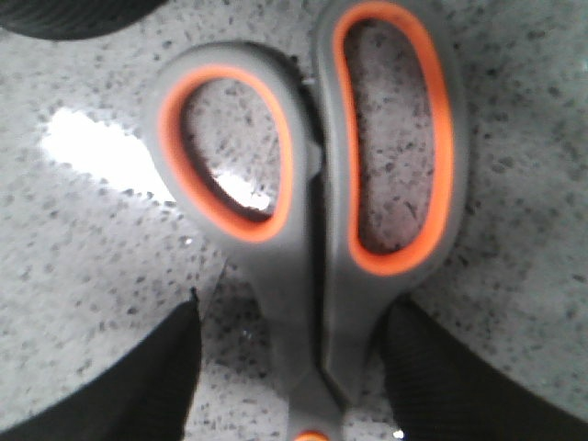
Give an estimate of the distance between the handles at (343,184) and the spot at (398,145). 0.020 m
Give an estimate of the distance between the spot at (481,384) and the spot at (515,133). 0.061 m
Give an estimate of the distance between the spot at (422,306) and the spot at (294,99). 0.062 m
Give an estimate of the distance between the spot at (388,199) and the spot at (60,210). 0.089 m
